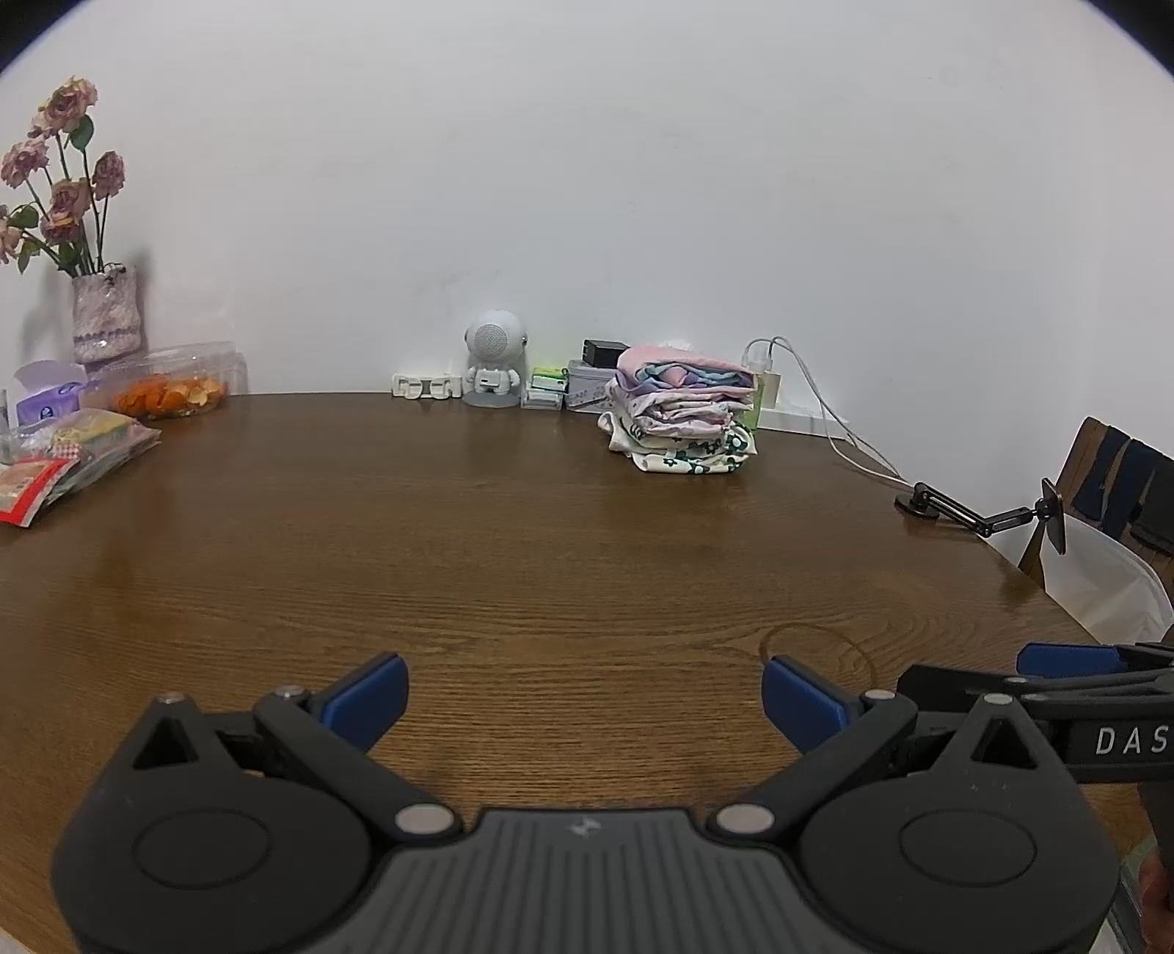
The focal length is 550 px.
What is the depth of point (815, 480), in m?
0.603
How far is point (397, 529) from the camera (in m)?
0.404
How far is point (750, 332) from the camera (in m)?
0.778
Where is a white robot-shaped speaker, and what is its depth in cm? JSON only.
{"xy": [495, 339], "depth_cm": 69.8}
